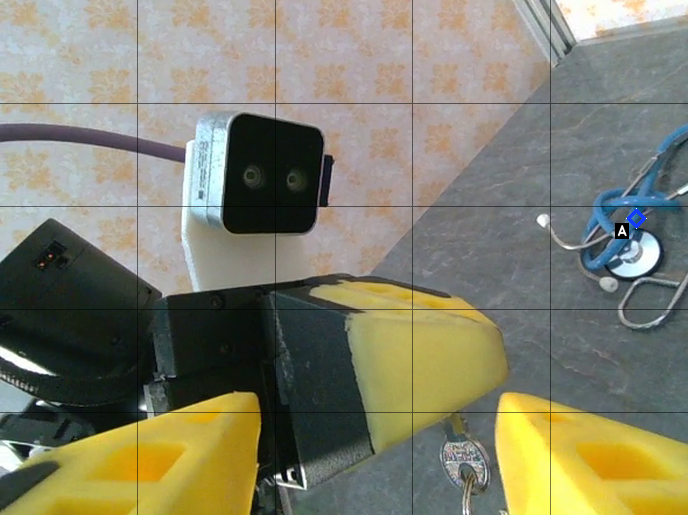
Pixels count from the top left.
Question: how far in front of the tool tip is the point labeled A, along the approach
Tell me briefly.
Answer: 273 millimeters along the approach axis.

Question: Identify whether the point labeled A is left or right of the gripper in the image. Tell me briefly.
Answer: Right, as far as I can tell.

